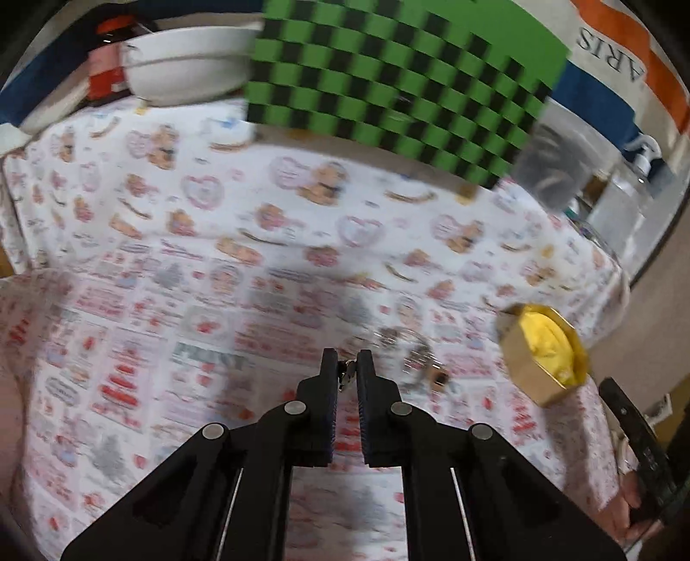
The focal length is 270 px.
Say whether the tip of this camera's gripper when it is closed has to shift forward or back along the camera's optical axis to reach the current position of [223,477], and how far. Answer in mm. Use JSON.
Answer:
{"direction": "back", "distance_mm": 78}

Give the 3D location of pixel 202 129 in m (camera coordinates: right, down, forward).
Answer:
(-0.098, -0.110, 0.140)

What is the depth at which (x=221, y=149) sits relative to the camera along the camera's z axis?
15.3 centimetres

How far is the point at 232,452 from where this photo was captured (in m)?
0.062

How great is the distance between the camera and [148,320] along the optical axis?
6.55 inches

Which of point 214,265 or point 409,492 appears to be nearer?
point 409,492

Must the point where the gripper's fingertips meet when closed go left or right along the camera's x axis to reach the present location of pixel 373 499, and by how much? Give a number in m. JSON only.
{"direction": "right", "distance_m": 0.020}

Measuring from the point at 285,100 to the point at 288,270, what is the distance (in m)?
0.155

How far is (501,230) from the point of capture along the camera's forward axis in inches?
8.23

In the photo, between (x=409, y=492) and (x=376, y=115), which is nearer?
(x=409, y=492)

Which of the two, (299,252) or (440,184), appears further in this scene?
(299,252)

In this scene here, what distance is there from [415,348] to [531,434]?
0.161 meters

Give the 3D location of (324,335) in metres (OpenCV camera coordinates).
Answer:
(-0.015, 0.038, 0.209)

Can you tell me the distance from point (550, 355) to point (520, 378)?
67 mm

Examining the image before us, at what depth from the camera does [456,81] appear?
103 mm

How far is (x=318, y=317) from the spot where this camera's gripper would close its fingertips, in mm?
92

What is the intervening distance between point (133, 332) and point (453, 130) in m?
0.262

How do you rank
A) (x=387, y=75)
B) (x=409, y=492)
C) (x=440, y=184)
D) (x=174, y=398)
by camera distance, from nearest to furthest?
(x=409, y=492)
(x=387, y=75)
(x=174, y=398)
(x=440, y=184)

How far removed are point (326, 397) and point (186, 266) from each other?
0.652 feet

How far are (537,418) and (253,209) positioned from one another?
340 mm

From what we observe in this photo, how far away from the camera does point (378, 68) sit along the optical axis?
10.2 cm

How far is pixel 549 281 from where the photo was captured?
0.256 meters

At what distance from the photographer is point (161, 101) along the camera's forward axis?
0.399ft

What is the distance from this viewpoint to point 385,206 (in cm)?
19.4

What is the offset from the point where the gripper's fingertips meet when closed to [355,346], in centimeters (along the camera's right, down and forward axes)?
(1.1, 1.2, 8.1)

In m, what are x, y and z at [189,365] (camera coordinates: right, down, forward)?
(-0.106, 0.053, 0.155)

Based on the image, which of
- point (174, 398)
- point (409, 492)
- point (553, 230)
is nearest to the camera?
point (409, 492)
